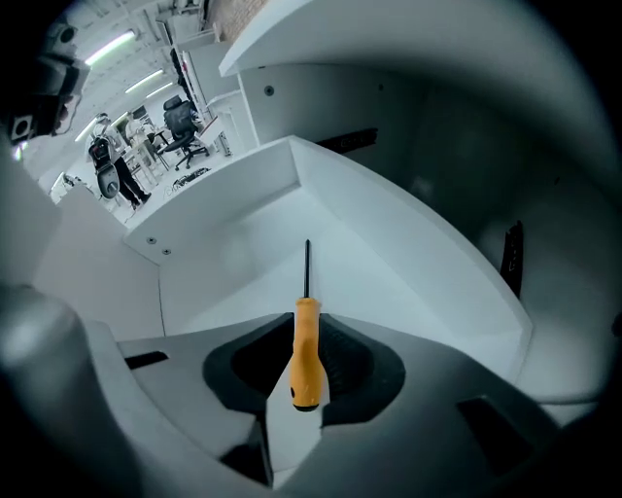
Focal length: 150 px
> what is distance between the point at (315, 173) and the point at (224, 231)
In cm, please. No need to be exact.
16
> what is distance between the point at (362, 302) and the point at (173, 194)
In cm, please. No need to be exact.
28
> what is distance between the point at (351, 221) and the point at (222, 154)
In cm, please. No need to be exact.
252
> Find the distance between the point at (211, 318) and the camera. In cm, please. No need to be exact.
15
